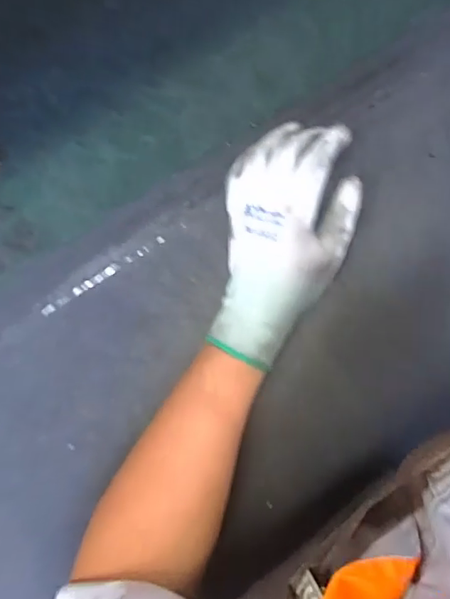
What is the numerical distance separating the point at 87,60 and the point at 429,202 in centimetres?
32.2

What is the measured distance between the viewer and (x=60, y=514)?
441 mm

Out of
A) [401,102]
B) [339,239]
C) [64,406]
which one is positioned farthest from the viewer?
[64,406]

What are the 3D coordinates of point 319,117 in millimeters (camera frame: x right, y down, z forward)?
(81, -156, 412)

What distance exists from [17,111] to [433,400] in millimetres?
420

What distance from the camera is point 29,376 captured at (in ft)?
1.467

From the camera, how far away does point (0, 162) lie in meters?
0.459

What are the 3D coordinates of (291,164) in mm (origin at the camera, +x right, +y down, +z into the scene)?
(49, -100, 361)

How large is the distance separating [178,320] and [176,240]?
0.065 meters

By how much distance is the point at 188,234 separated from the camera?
1.389 ft

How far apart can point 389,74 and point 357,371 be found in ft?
0.825

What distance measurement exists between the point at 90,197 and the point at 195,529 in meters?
0.263

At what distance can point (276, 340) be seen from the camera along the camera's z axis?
1.215 ft

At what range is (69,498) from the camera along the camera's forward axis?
440mm

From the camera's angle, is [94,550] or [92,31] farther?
[92,31]

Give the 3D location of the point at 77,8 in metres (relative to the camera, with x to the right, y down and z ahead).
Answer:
(-0.131, -0.261, 0.449)

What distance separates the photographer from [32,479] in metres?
0.445

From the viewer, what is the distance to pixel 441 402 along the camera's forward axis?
1.245ft

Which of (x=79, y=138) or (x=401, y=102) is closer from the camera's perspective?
(x=401, y=102)

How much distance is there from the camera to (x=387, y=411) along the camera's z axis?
1.275 ft

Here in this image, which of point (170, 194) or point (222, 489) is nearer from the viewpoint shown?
point (222, 489)

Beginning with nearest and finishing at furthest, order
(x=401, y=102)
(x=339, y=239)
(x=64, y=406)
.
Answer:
(x=339, y=239), (x=401, y=102), (x=64, y=406)

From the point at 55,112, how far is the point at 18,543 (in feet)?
1.129
